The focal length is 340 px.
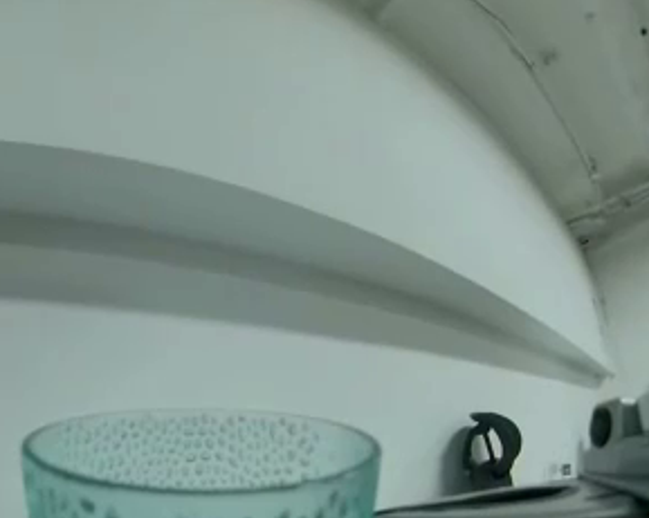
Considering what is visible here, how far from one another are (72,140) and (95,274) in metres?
0.20

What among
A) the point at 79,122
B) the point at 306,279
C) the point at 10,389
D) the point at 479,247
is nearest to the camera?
the point at 10,389

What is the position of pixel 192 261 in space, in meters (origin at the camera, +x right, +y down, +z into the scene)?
(-0.224, -0.005, 0.570)

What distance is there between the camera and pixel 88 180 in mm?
407

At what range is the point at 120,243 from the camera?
496 mm

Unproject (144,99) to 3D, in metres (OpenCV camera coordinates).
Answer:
(-0.245, -0.258, 0.475)

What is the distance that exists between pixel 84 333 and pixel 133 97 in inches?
14.26

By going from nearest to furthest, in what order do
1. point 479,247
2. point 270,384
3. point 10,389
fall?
point 10,389 < point 270,384 < point 479,247

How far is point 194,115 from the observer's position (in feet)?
1.71

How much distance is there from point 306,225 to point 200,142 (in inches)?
8.79

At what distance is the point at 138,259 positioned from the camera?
1.653 ft

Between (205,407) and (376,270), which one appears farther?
(376,270)

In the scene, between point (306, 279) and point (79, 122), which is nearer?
point (79, 122)

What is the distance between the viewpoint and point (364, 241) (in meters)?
0.70

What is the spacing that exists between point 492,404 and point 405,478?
580mm

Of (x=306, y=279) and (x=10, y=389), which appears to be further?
(x=306, y=279)

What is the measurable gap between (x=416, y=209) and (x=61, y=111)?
0.73 metres

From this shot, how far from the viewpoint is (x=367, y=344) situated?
2.549ft

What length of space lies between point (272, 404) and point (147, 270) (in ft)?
1.04

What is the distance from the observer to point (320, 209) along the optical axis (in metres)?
0.60

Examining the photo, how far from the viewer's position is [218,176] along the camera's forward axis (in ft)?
1.59

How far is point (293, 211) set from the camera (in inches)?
22.87

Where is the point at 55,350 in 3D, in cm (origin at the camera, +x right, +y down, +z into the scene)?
(-35.9, 10.3, 35.1)
